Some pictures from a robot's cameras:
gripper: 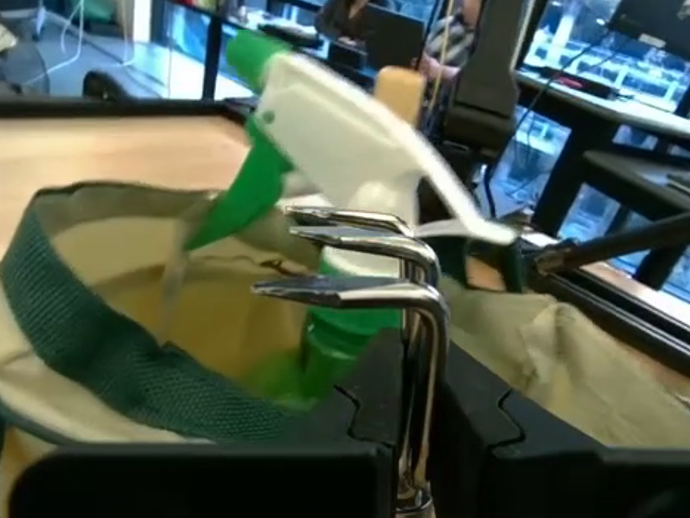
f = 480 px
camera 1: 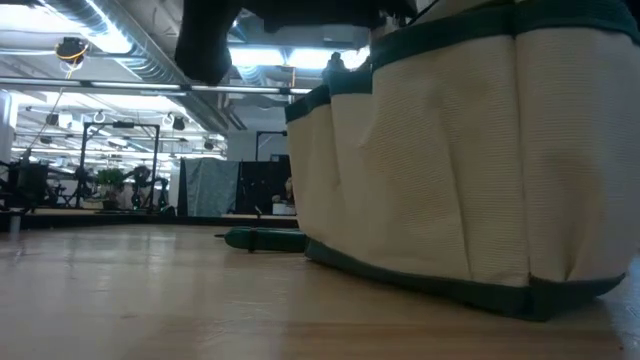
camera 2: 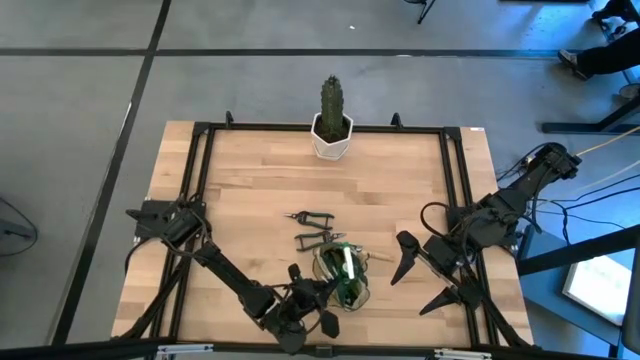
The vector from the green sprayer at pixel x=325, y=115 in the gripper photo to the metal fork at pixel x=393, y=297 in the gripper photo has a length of 0.057 metres.
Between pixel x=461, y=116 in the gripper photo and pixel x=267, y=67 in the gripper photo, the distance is 0.391 metres.
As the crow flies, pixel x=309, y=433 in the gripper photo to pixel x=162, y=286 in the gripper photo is 0.107 metres.
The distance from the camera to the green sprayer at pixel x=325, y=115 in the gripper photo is 0.117 metres.
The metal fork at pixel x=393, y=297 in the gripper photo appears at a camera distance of 0.081 metres.
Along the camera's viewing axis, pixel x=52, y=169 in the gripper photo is 0.448 metres out.
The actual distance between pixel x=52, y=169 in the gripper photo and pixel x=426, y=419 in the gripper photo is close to 0.475 metres.
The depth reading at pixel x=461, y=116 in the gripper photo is 0.474 metres.
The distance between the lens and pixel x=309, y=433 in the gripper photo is 0.061 metres.
